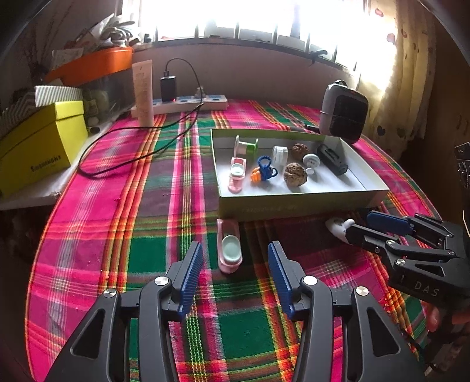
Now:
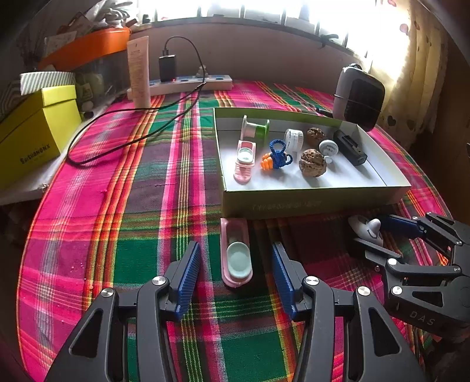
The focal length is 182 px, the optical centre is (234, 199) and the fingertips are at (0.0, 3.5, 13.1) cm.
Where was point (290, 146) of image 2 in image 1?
[276, 160]
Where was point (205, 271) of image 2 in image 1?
[205, 261]
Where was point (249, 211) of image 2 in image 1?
[240, 212]
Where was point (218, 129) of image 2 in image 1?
[215, 148]
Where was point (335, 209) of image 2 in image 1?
[315, 211]
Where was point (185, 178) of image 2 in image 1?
[188, 189]
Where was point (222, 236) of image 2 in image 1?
[218, 233]
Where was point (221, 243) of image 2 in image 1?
[217, 239]
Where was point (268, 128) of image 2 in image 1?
[257, 146]
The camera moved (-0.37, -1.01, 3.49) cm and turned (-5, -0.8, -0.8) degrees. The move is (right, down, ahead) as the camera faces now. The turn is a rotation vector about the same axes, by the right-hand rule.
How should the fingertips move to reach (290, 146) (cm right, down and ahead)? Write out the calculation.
In image 1: (276, 160)
Lens distortion: too large to triangulate
Depth ≈ 20.2 cm
Right of the camera ≈ 6.6 cm
Down from the camera ≈ -6.4 cm
From the fingertips = (right, down, depth) - fingertips = (6.6, -6.4, 20.2) - (0.0, 3.5, 13.1) = (6.6, -9.9, 7.1) cm
Between the fingers? no
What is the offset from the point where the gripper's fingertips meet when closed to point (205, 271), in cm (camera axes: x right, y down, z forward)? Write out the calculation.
In image 1: (205, 261)
Lens distortion: small
Without the rotation = (205, 261) rotated by (5, 0.8, 0.8) degrees = (208, 243)
Parallax in y = 243 - 271 = -28 px
Pixels from centre = 243 - 199 = 44 px
Depth = (focal length · move down - pixels from centre · move ahead) / parallax = (182 · (-1.01) - 44 · 3.49) / (-28) = (-183.82 - 153.56) / (-28) = -337.38 / (-28) = 12.0 cm
Right of the camera ≈ -2.1 cm
Down from the camera ≈ 5.1 cm
From the fingertips = (right, down, depth) - fingertips = (-2.1, 5.1, 12.0) - (0.0, 3.5, 13.1) = (-2.1, 1.6, -1.1) cm
Between the fingers? maybe
